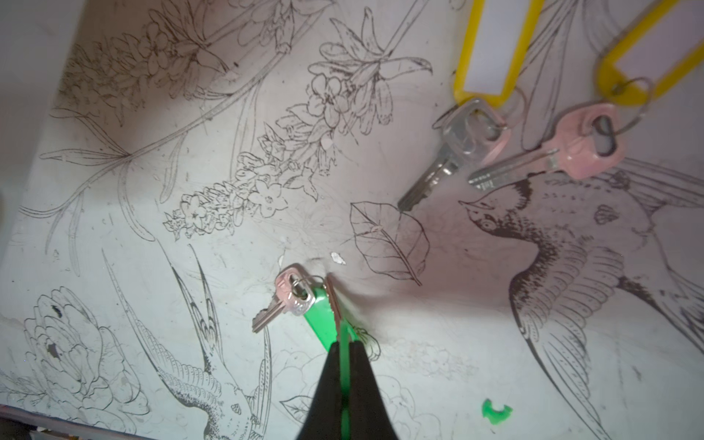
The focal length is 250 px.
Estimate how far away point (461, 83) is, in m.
0.10
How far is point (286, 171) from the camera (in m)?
0.13
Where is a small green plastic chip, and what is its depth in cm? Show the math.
Pixel: (495, 413)
Edges: (482, 408), (507, 417)
Span in pixels = √((507 - 482)² + (417 - 408)²) = 27 px
Physical span ≈ 1.3 cm
Depth = focal length × physical span / span in pixels = 250 × 1.3 / 27 = 12.0 cm
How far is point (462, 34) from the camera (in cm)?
9.8
